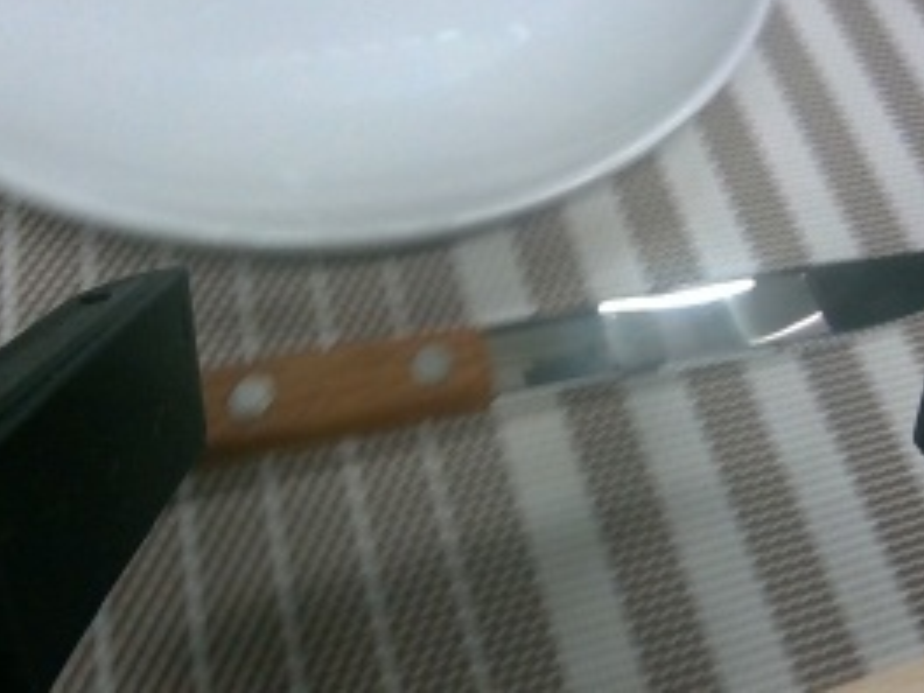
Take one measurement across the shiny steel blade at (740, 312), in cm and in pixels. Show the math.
Real size ~ 1.3 cm
Edges: (735, 281), (747, 346)
Size in pixels = sqrt((747 - 735)**2 + (346 - 281)**2) = 66 px
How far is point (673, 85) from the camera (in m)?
0.144
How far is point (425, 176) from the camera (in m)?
0.132
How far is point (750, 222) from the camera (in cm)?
15.0
